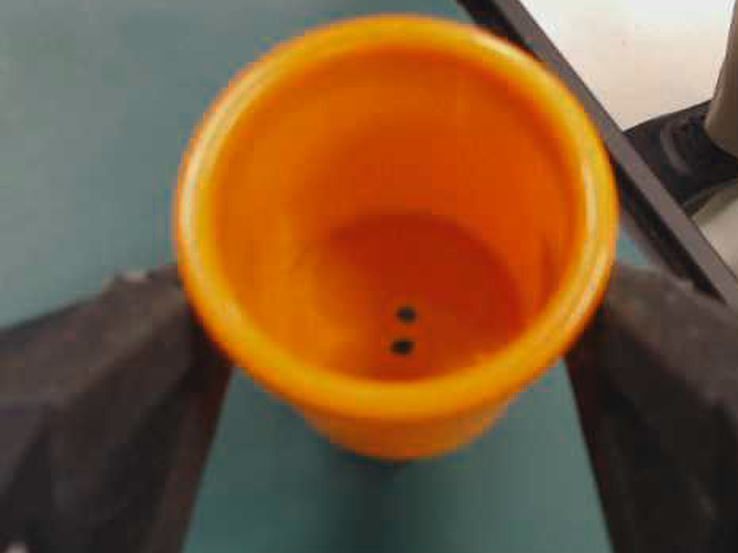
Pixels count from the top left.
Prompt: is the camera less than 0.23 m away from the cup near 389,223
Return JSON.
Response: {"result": true}

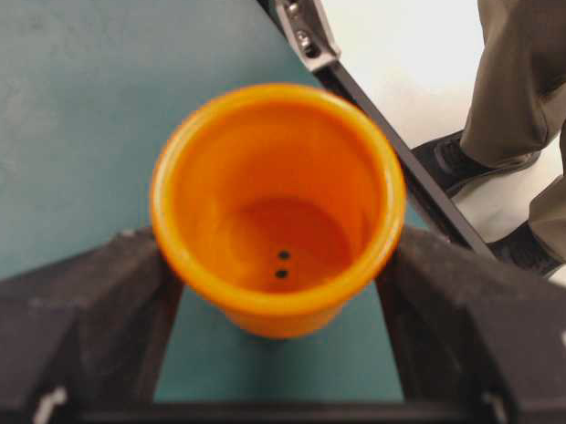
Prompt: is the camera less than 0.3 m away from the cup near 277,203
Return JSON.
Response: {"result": true}

